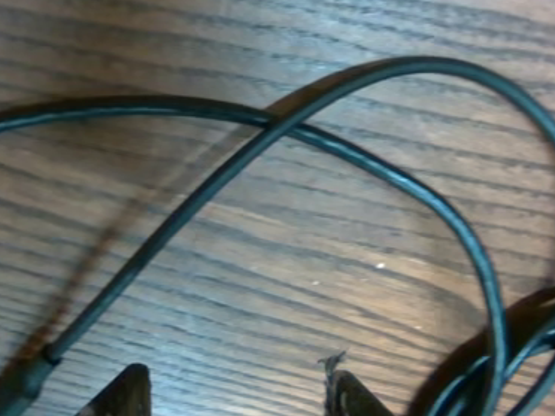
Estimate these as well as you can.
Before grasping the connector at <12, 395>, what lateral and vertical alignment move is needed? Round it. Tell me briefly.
Move 0.06 m left and 0.03 m down to align with the connector at <12, 395>.
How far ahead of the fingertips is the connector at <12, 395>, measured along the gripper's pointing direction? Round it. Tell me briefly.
Close to 0.02 m.
